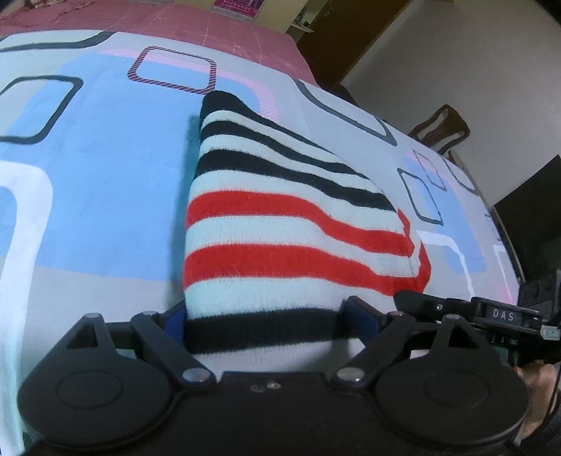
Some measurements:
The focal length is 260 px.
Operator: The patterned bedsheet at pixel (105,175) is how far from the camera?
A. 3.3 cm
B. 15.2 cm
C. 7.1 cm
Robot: B.
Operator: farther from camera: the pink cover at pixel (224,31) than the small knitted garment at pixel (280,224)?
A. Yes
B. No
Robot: A.
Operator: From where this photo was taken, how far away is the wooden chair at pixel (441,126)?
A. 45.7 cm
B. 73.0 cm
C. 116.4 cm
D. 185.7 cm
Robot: D.
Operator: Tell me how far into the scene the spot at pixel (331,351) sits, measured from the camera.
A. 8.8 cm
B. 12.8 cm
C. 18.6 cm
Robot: B.
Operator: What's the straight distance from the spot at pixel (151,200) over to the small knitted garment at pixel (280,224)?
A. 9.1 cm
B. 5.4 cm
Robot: A.
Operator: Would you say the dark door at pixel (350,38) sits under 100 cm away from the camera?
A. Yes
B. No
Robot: B.
